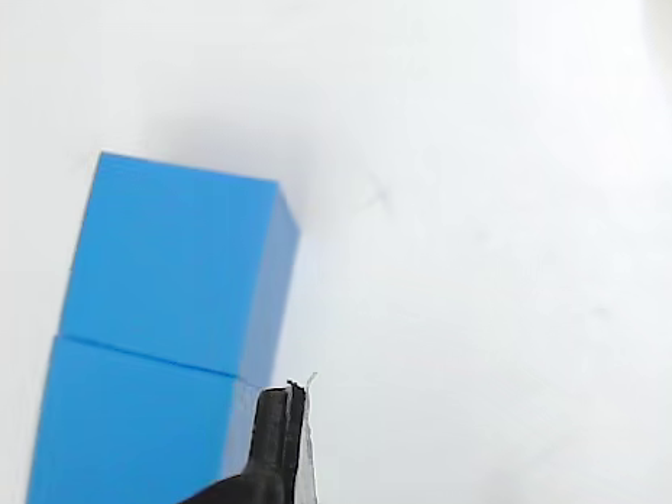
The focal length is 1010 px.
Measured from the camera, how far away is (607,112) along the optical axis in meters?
0.297

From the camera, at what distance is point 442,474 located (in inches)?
10.98

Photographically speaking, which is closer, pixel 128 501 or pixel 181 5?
pixel 128 501

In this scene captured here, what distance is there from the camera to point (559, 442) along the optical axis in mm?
279

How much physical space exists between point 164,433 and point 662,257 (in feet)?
0.512

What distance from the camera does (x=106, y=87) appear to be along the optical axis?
1.018 ft

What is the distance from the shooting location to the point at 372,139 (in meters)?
0.301

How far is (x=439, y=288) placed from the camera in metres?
0.291

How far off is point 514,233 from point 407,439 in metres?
0.068

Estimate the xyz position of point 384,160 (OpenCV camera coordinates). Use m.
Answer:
(0.014, -0.028, 0.300)

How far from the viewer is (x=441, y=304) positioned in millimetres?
290

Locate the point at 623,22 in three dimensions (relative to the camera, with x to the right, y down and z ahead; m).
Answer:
(0.091, -0.074, 0.303)

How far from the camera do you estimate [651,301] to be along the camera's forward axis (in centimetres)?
28.6

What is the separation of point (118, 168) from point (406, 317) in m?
0.094

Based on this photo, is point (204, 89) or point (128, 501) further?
point (204, 89)

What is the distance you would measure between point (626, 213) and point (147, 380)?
15.1 cm
